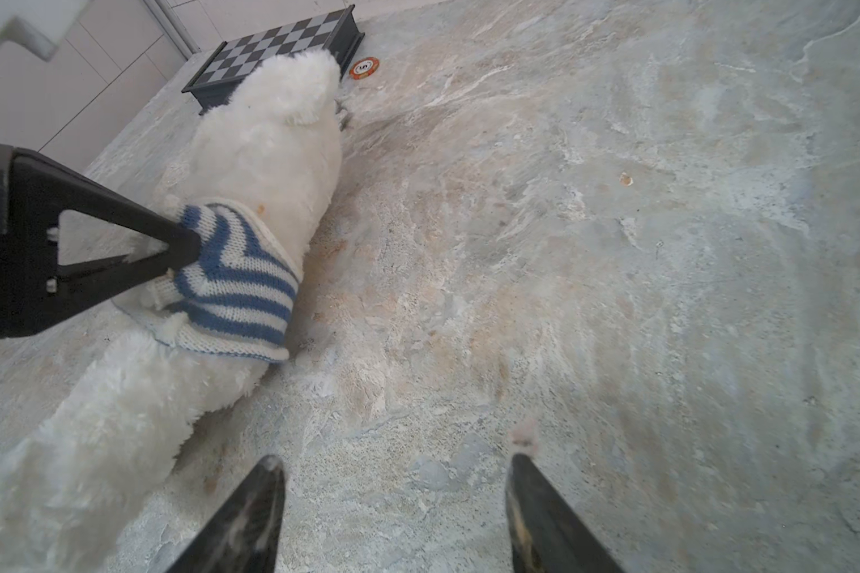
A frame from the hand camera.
Lateral shift needed to align the end effector with the blue-and-white striped knit sweater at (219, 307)? I need it in meters.
left 0.090 m
what depth is the blue-and-white striped knit sweater at
I need it in meters.
0.213 m
